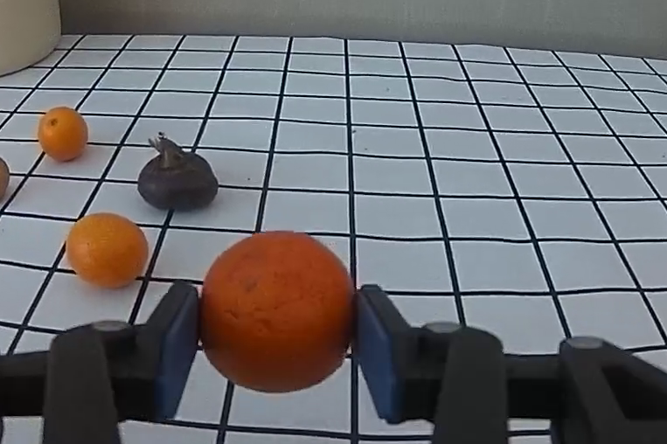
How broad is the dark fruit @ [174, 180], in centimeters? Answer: 4.0 cm.
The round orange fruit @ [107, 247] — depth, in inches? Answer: 10.8 in.
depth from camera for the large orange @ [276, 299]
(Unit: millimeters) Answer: 127 mm.
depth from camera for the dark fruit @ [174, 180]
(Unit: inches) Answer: 13.1 in.
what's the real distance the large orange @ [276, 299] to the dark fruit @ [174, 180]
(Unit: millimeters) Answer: 214 mm.
